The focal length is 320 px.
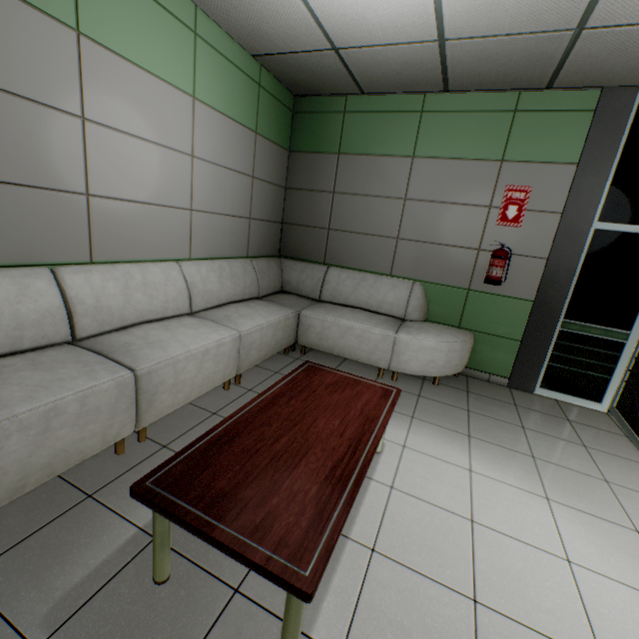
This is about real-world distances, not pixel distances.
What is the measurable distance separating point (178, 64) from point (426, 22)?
2.10m

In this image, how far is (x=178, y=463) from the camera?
139 centimetres

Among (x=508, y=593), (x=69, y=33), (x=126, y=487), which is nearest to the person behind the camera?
(x=508, y=593)

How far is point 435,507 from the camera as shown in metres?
2.03

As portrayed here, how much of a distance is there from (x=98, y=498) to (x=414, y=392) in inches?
114

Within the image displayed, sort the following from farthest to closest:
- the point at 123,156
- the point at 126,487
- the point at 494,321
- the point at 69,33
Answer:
1. the point at 494,321
2. the point at 123,156
3. the point at 69,33
4. the point at 126,487

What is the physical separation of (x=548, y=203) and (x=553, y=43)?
1.48 metres

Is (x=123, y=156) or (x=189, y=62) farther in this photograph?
(x=189, y=62)

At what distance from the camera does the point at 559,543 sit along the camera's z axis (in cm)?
189

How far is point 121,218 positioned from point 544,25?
361 cm

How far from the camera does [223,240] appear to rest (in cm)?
376

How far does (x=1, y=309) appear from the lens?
1851 millimetres

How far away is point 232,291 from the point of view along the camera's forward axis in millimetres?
3689

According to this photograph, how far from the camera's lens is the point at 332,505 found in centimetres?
129

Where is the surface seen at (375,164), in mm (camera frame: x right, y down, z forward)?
(738, -2031, 4180)

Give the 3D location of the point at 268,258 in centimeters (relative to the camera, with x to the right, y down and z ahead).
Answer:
(-74, -88, 459)

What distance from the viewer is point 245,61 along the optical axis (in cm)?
344

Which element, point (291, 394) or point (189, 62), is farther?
point (189, 62)

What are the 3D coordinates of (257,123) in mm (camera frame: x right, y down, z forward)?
(-749, -2356, 3836)

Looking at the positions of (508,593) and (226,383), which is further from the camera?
(226,383)

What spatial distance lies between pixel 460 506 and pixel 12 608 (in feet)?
7.44

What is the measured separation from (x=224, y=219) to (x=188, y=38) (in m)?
1.58

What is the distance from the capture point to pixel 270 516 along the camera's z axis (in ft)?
3.94
